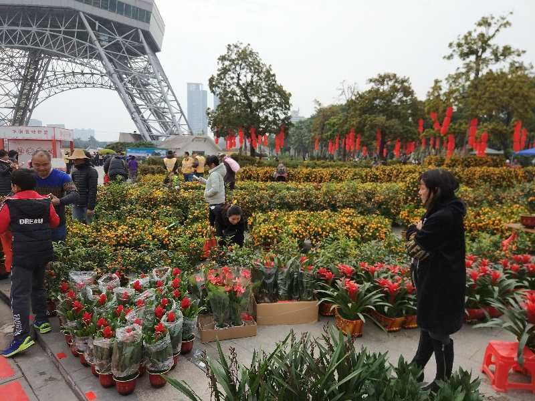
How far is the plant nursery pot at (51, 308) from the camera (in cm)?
399.8
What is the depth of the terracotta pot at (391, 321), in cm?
371.1
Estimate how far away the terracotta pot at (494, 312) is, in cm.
399.6
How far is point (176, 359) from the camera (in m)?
3.080
